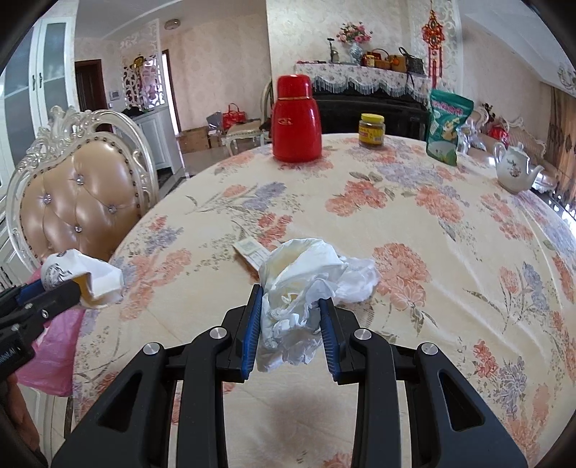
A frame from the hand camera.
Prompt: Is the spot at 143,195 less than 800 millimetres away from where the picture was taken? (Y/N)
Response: Y

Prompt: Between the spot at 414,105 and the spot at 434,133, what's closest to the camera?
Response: the spot at 434,133

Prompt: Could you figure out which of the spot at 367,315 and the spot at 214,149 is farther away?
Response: the spot at 214,149

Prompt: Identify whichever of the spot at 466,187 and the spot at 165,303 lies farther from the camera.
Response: the spot at 466,187

